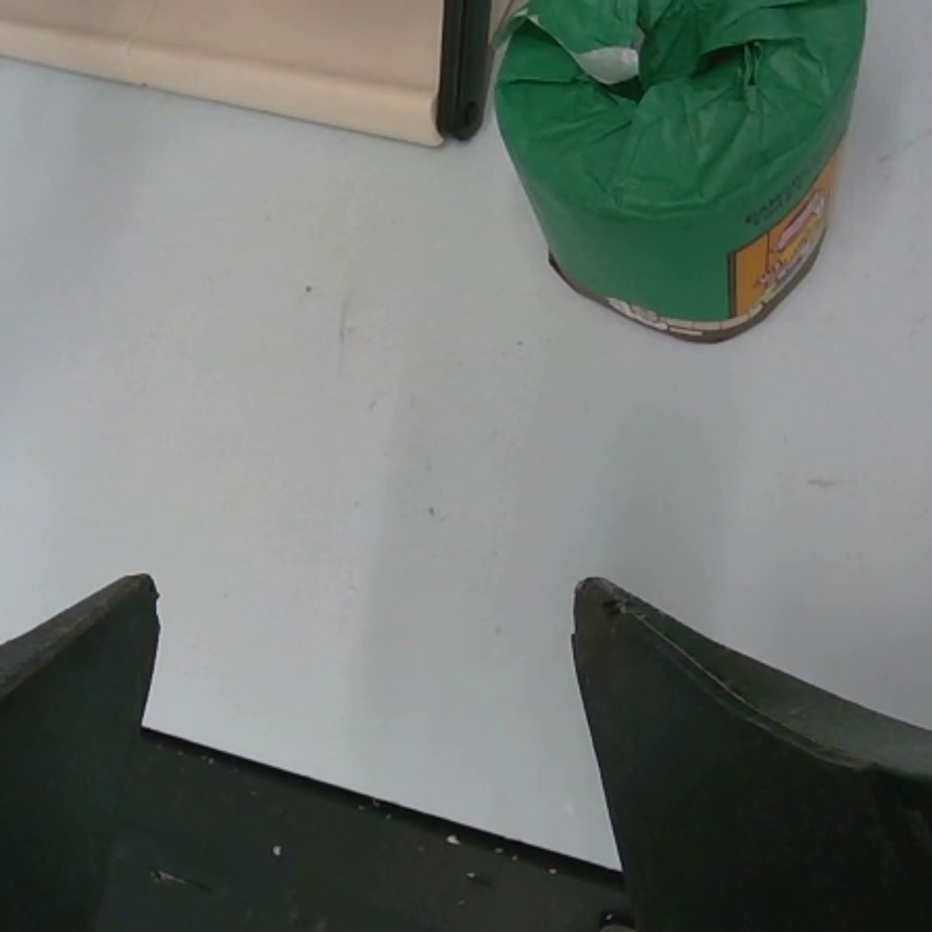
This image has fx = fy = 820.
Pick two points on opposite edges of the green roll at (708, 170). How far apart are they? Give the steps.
Real size ~ 10.5 cm
Edge pixels: (518, 170), (837, 170)
Size in pixels = 837 - 518 = 319 px
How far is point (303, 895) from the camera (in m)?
0.375
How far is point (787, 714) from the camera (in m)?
0.085
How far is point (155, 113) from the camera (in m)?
0.515
